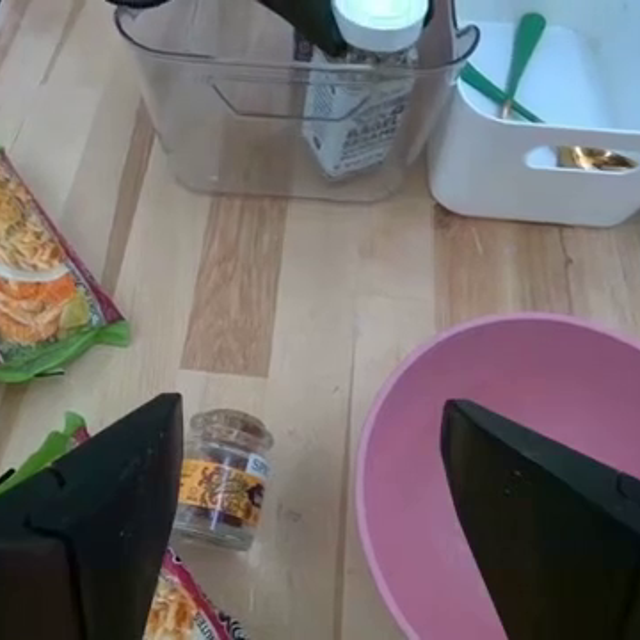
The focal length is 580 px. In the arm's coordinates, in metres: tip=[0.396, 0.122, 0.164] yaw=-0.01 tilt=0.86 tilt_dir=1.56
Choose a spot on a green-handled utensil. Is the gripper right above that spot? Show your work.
Green-handled utensil: pixel (523, 59)
Spot straight below the gripper: (283, 548)
Offset right in the picture ≈ 0.170 m
Offset up in the picture ≈ 0.318 m
Picture right, in the arm's axes = (cos(yaw), sin(yaw)) = (cos(-0.01), sin(-0.01)) = (1.000, -0.010)
Picture up, in the arm's axes = (-sin(yaw), cos(yaw)) = (0.010, 1.000)
Move = offset right × picture right + offset up × picture up = 0.170 × (1.000, -0.010) + 0.318 × (0.010, 1.000) = (0.173, 0.316) m
Target = tip + move = (0.396, 0.122) + (0.173, 0.316) = (0.569, 0.438) m
Length of the move = √(0.173² + 0.316²) = 0.360 m
Lined up (within 0.02 m)? 0.360 ≥ 0.02, so no
